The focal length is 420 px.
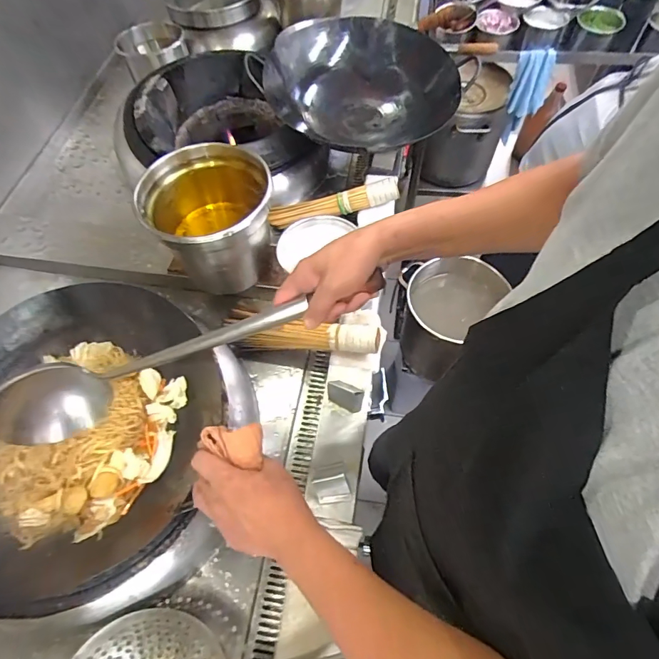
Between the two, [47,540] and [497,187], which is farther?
[47,540]

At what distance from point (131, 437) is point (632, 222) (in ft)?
2.146

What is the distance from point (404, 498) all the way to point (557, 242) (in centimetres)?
26.7

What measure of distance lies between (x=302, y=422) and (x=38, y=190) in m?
0.901

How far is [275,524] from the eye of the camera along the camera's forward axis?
397 millimetres

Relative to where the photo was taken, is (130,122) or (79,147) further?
(79,147)

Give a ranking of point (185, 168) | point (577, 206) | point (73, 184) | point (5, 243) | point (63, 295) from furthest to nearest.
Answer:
1. point (73, 184)
2. point (5, 243)
3. point (185, 168)
4. point (63, 295)
5. point (577, 206)

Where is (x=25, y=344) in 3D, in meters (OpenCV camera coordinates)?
(-0.493, 0.025, 0.682)

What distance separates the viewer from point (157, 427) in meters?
0.640

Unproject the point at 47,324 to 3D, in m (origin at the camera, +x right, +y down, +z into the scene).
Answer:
(-0.459, -0.008, 0.685)

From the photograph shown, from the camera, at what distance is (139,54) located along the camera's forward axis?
3.608 feet

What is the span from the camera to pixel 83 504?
0.576m

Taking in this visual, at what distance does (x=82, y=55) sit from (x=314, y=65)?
2.967 ft

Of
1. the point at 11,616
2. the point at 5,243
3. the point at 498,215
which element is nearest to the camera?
the point at 498,215

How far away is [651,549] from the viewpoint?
16.2 cm

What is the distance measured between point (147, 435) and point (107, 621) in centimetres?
25.2

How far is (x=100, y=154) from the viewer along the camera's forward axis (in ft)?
3.663

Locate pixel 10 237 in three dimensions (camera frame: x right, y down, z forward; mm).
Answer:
(-706, -204, 931)

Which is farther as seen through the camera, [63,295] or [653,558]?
[63,295]

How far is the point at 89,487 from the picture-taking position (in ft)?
1.931

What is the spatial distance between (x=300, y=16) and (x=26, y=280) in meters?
1.048

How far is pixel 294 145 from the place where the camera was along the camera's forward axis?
98.8cm

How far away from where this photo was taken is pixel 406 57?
3.275 feet
